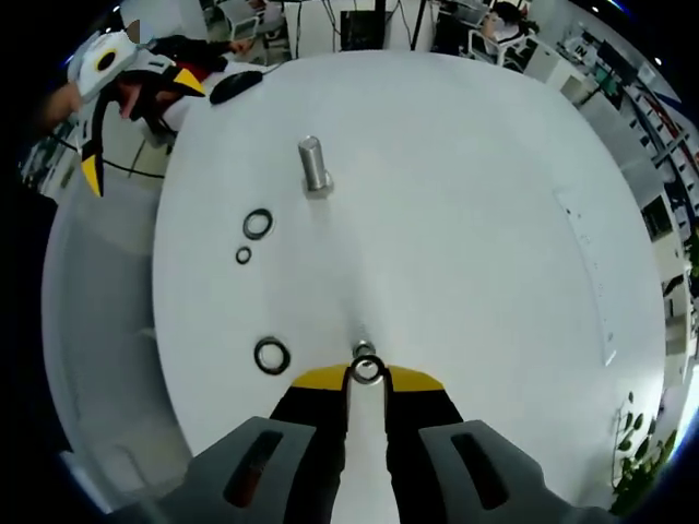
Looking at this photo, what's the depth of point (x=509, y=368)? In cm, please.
18.1 cm
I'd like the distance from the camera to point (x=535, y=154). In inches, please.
10.5 in
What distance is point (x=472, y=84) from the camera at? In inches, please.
12.6 in
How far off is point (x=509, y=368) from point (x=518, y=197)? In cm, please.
20.8 cm
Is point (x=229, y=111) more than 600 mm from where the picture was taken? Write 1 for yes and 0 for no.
0
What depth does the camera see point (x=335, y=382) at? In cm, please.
8.2 cm
